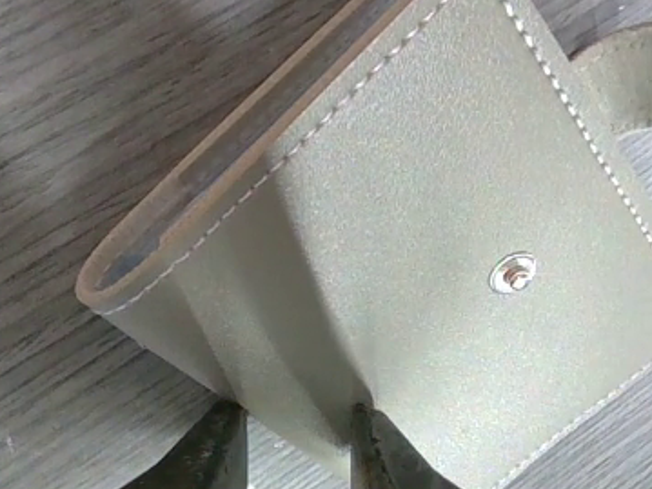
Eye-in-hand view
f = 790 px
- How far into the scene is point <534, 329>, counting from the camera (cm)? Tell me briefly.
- The camera sees point <534, 329> at a depth of 14.5 cm.
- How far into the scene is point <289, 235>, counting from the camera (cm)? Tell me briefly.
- The camera sees point <289, 235> at a depth of 11.5 cm.
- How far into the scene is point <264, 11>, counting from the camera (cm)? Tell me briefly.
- The camera sees point <264, 11> at a depth of 11.9 cm.
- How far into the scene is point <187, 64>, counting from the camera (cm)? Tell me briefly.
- The camera sees point <187, 64> at a depth of 11.6 cm.
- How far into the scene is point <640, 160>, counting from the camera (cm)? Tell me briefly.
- The camera sees point <640, 160> at a depth of 17.6 cm.
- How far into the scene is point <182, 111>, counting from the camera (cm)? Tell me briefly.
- The camera sees point <182, 111> at a depth of 11.9 cm.
